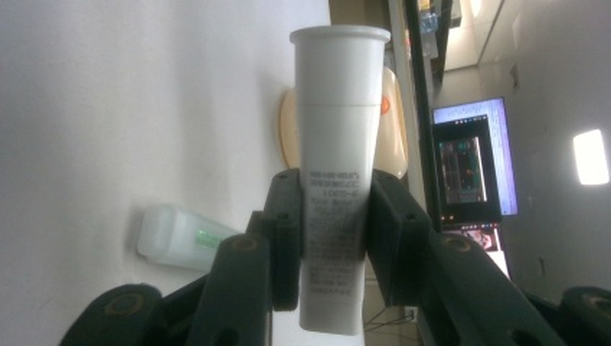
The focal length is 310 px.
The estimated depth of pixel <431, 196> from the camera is 1.25 meters.
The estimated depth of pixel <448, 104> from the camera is 4.56 meters.
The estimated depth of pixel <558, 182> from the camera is 3.59 meters.
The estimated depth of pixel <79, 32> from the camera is 0.12 meters.
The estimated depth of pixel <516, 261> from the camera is 4.33 meters.
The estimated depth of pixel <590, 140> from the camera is 3.18 meters.
